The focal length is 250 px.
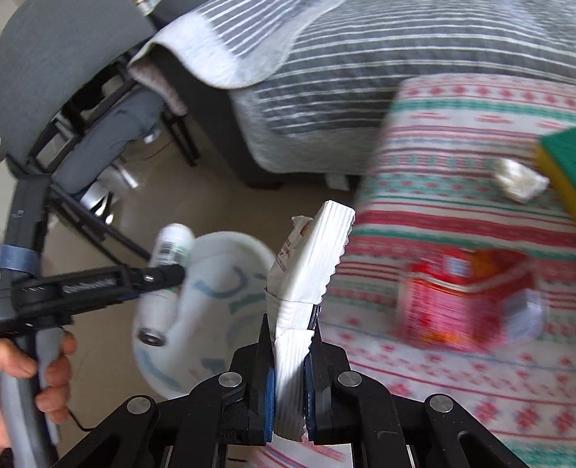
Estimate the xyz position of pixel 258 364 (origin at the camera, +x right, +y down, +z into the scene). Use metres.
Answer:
(-0.009, 0.042, 0.080)

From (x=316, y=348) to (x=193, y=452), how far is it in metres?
0.054

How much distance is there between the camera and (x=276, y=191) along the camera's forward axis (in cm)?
86.1

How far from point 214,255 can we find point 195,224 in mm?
689

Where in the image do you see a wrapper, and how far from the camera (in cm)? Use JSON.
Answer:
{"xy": [313, 261], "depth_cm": 8.7}

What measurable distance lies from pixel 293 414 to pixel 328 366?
2.3 centimetres

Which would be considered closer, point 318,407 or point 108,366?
point 318,407

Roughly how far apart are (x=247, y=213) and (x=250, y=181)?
11.4cm

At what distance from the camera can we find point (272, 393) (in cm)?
7.4

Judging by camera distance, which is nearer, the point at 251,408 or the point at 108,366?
the point at 251,408

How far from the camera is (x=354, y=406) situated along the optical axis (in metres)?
0.064

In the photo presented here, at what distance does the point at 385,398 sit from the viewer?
2.43 inches

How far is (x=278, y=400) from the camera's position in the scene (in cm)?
8.0

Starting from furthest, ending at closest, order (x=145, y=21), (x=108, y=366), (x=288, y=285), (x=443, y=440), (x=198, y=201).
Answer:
(x=198, y=201)
(x=108, y=366)
(x=145, y=21)
(x=288, y=285)
(x=443, y=440)

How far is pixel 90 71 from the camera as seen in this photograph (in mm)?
395

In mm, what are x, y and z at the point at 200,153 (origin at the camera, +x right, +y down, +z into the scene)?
(-429, -397, 1251)

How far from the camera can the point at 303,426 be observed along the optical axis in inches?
3.13

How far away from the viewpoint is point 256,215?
832mm
